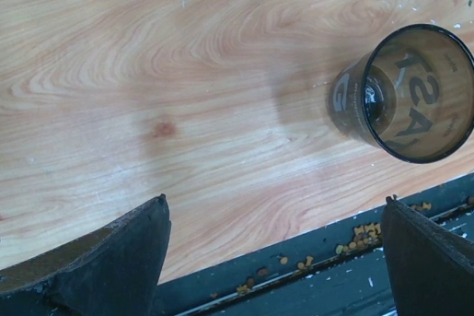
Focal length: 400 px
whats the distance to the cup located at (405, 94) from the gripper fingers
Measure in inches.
approximately 8.5 in
